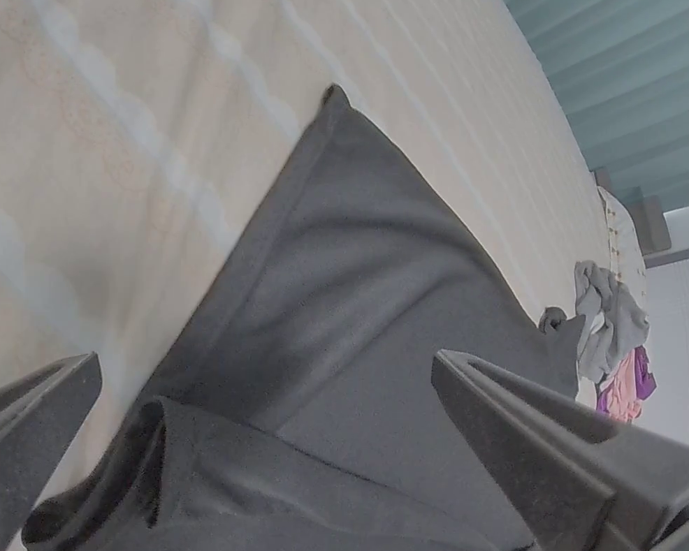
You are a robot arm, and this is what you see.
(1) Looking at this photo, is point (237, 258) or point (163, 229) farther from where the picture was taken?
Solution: point (237, 258)
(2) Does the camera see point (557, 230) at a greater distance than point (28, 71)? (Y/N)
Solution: Y
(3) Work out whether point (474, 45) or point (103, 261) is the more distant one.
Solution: point (474, 45)
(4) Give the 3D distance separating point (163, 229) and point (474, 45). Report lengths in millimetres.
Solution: 573 mm
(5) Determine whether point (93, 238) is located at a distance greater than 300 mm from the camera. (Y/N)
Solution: N
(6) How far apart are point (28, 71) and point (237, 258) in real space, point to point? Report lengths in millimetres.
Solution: 125 mm
